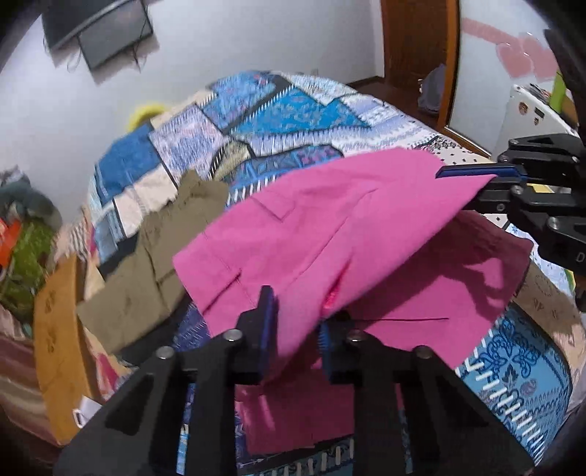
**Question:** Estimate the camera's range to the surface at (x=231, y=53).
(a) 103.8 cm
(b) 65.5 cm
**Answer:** a

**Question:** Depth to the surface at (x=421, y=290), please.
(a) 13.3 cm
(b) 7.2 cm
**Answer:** a

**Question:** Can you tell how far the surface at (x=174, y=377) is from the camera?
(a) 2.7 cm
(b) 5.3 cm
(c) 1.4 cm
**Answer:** b

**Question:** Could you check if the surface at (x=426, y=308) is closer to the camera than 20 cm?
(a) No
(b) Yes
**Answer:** b

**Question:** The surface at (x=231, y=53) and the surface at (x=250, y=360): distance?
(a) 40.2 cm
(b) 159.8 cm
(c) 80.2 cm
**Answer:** b

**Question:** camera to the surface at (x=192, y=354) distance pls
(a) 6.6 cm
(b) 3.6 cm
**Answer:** a

